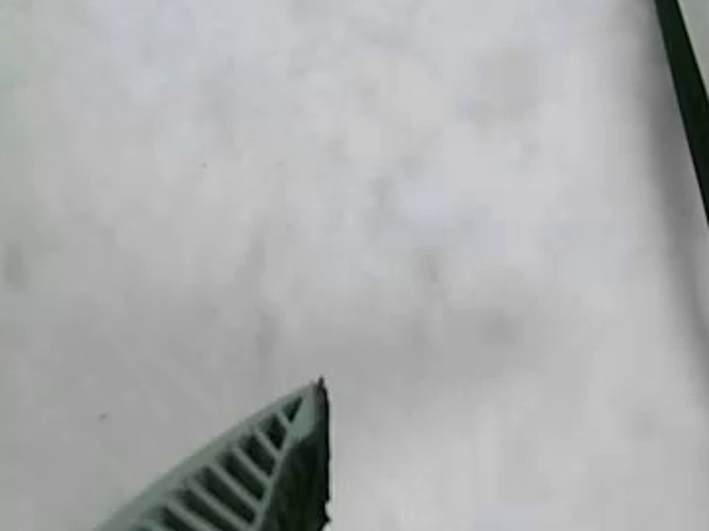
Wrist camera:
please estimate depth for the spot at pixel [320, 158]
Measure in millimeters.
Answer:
160 mm
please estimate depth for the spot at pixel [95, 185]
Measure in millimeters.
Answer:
163 mm
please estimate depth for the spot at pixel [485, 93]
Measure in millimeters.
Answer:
159 mm
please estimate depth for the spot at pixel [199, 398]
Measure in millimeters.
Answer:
159 mm
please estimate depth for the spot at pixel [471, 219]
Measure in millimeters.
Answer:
158 mm
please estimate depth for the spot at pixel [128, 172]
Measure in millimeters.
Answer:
162 mm
